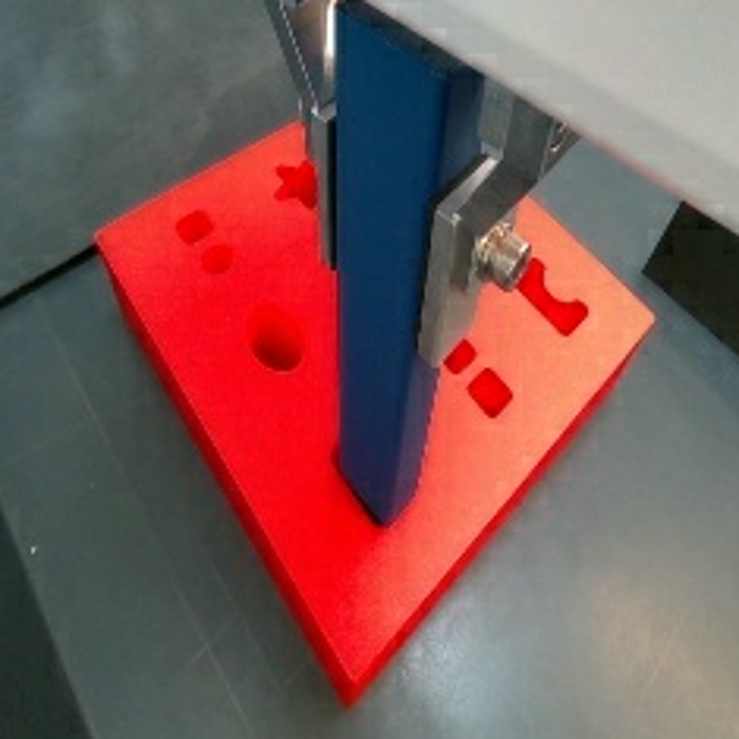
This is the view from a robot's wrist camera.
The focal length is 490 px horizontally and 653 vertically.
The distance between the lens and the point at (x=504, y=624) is 9.7 in.
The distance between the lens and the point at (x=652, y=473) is 11.6 in.
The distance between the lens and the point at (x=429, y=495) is 8.7 in.
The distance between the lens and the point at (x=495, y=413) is 10.4 in.
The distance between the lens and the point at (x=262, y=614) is 9.4 in.
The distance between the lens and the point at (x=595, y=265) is 11.8 in.
